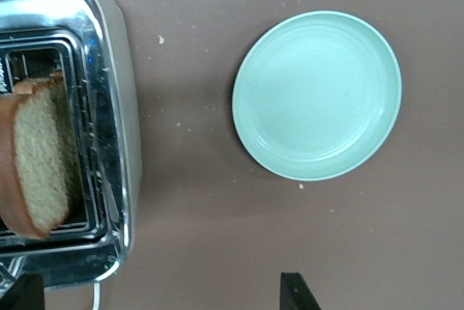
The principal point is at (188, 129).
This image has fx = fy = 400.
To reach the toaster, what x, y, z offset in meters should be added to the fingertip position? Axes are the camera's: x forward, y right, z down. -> (0.101, -0.107, -0.134)
